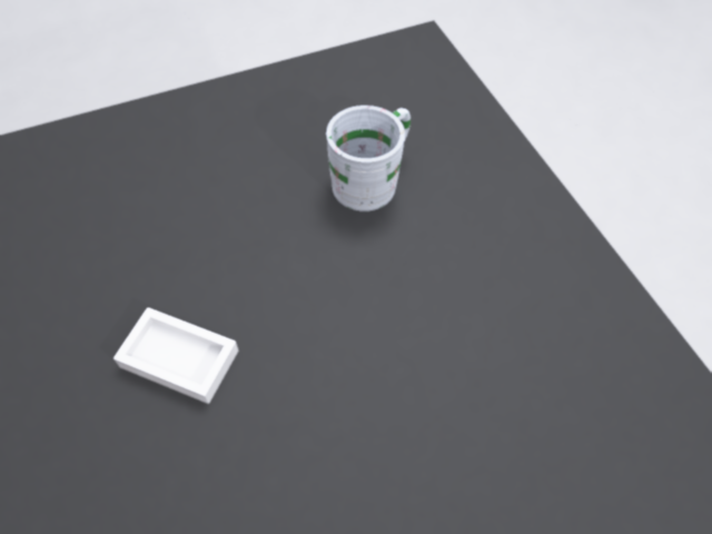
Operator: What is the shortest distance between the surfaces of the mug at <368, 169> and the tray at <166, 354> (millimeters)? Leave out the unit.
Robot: 184
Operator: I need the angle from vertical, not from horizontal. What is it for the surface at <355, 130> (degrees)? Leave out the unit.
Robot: 3
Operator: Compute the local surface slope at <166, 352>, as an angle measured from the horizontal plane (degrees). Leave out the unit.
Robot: 0
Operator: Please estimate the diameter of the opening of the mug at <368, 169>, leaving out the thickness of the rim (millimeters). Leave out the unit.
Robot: 65
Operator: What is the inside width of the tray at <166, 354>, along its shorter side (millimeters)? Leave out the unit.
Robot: 39
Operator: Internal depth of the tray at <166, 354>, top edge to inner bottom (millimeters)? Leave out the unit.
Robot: 11
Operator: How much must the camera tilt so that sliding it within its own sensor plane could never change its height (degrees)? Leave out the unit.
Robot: 33
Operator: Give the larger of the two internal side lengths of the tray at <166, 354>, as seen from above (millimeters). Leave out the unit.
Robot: 73
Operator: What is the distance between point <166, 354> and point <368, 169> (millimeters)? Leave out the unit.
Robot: 243
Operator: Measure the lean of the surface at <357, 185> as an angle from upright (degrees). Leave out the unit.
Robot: 3
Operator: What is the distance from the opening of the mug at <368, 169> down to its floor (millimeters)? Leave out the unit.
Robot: 74
